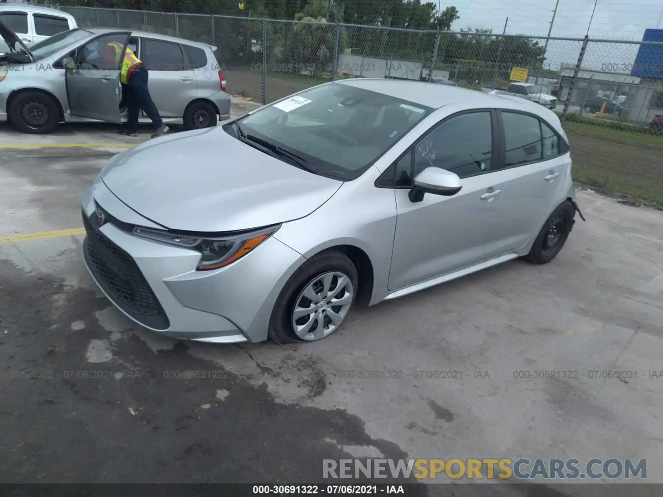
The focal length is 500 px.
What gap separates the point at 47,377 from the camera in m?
2.73

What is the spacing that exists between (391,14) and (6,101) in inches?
1210

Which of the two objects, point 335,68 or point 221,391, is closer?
point 221,391

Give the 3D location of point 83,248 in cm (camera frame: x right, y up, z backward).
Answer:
(-174, 0, -346)

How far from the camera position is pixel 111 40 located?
755cm

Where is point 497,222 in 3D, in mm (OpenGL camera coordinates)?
(1374, 214, -4117)

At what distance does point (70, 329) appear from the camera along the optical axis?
311 cm

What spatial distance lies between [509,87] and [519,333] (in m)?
8.61

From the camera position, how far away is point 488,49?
33.5ft

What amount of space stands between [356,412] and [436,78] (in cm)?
961

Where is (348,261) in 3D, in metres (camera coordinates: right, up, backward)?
(0.11, -0.09, -3.21)

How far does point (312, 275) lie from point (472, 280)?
2.14 metres

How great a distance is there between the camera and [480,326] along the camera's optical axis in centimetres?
385

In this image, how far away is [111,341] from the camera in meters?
3.05

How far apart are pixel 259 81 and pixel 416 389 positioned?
44.0ft

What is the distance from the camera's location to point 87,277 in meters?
3.67

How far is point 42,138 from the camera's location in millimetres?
7266

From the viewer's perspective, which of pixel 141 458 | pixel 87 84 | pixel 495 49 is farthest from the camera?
pixel 495 49

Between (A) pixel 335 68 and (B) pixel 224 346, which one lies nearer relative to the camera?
(B) pixel 224 346

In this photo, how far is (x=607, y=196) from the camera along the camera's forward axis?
7.83 meters

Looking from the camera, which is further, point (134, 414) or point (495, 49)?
point (495, 49)

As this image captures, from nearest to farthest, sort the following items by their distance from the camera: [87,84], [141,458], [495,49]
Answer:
[141,458]
[87,84]
[495,49]

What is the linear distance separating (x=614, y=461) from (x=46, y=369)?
3213mm
